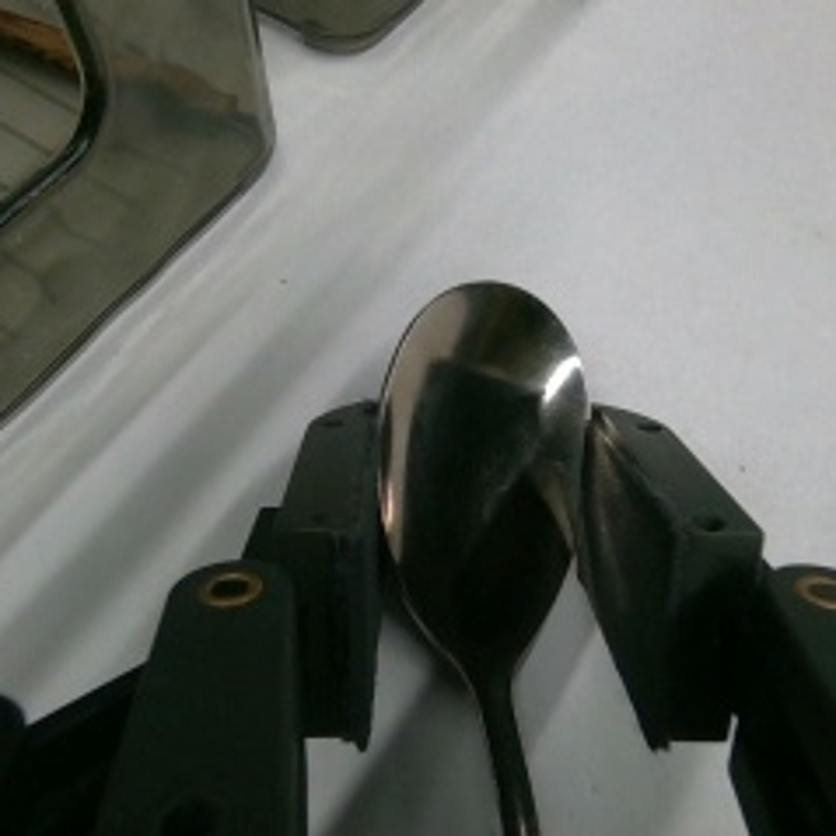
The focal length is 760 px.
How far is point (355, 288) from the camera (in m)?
0.128
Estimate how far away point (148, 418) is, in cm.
11.7
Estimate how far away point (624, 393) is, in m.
0.121
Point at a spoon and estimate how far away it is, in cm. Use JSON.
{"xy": [484, 411], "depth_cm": 8.9}
